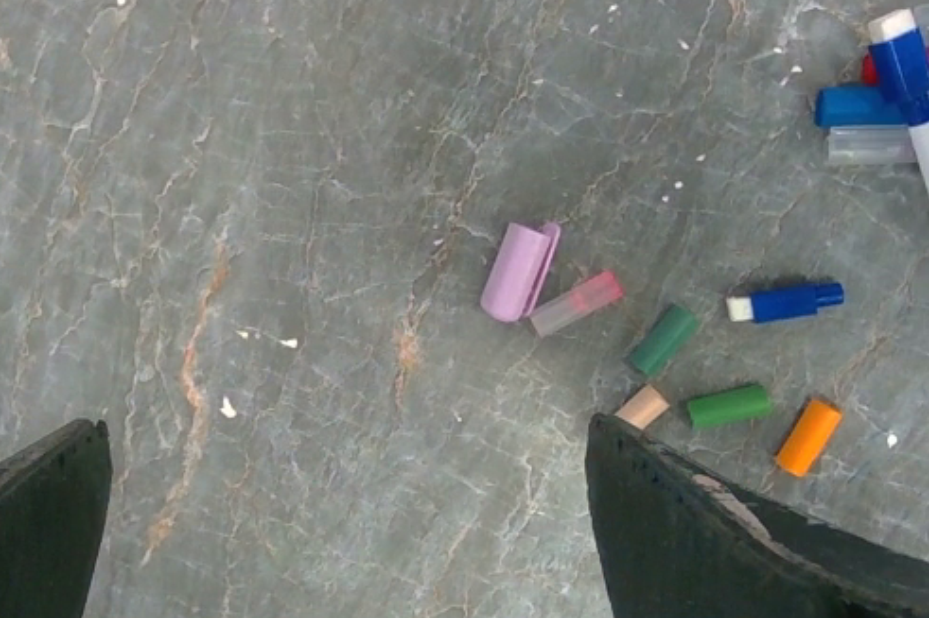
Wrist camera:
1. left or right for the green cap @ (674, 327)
Right.
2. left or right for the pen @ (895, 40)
Right.
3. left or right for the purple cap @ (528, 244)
Right.
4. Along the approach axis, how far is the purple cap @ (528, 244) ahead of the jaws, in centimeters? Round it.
16 centimetres.
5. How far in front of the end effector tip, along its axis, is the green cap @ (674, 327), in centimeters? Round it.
13 centimetres.
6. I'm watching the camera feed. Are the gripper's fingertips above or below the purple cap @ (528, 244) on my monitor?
Below.
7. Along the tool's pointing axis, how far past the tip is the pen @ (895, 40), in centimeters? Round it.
18 centimetres.
